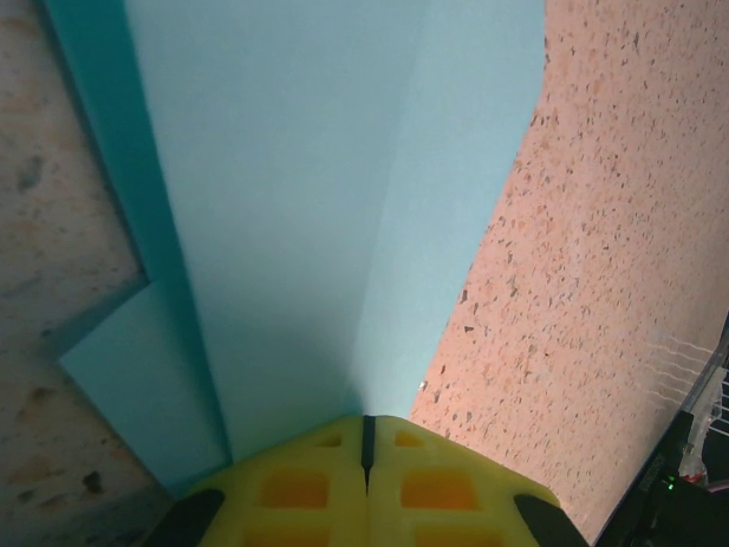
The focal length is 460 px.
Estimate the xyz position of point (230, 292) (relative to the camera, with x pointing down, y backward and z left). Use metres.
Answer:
(0.003, -0.064, 0.019)

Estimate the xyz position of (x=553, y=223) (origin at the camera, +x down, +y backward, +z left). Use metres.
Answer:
(-0.014, -0.132, -0.054)

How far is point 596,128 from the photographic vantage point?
136mm

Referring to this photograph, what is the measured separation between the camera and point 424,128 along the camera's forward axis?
0.08 meters

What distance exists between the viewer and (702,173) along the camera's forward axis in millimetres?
241

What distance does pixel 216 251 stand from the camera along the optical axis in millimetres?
61

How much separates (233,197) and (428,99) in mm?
42

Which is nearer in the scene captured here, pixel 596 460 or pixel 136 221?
pixel 136 221

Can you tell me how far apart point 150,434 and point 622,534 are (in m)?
0.38

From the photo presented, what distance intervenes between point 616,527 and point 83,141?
1.302 feet

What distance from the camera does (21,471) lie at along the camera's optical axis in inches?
2.06

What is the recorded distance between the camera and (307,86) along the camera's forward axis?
0.212 feet

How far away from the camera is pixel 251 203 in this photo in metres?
0.06

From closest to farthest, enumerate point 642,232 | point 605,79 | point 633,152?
point 605,79, point 633,152, point 642,232

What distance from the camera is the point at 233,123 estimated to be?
5.8 centimetres

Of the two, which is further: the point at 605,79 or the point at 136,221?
the point at 605,79

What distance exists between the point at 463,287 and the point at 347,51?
0.196 feet
